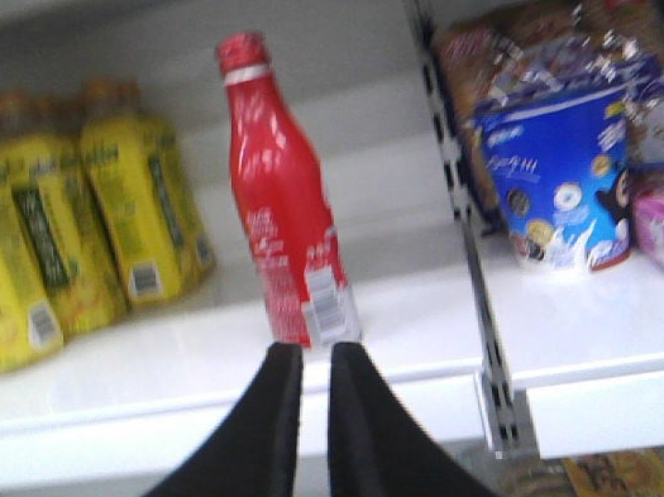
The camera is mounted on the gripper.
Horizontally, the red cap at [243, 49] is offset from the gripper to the left.
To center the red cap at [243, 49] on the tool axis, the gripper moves 3.6cm to the left and 4.3cm up.
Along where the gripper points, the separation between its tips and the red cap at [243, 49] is 24.1cm.
